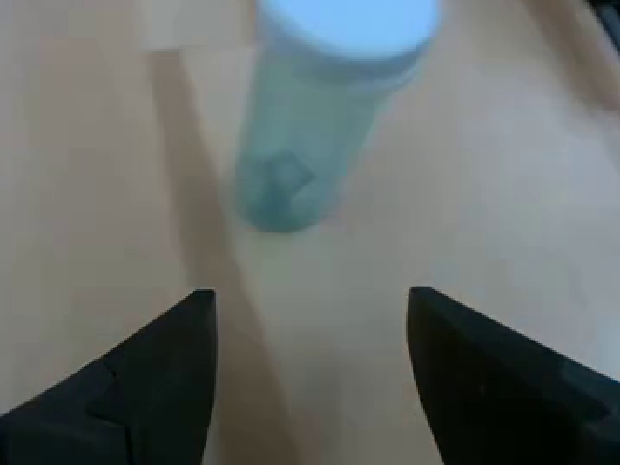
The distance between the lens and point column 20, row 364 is 11.0cm.
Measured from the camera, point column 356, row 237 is 13.9cm away.
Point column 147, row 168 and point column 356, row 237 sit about 5.3cm from each other.
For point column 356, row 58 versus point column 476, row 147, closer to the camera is point column 356, row 58.
